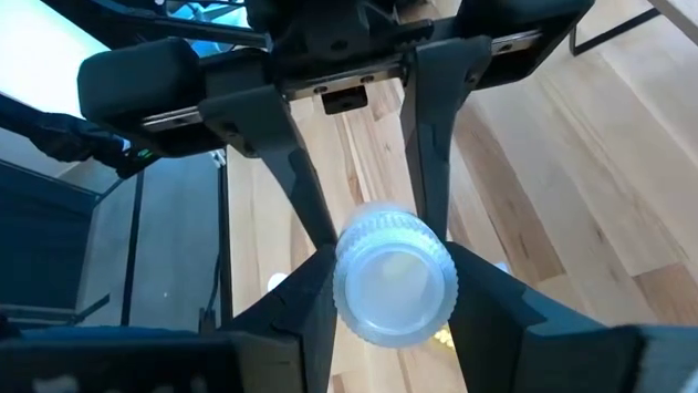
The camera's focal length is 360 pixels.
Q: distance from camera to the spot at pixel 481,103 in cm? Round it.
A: 43cm.
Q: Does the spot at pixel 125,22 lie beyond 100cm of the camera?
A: Nope.
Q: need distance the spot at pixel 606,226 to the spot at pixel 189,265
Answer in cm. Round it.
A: 180cm.
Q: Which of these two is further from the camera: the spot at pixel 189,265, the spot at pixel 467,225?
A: The spot at pixel 189,265.
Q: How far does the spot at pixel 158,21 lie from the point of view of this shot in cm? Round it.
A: 50cm.
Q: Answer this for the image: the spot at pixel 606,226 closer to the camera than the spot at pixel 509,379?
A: Nope.
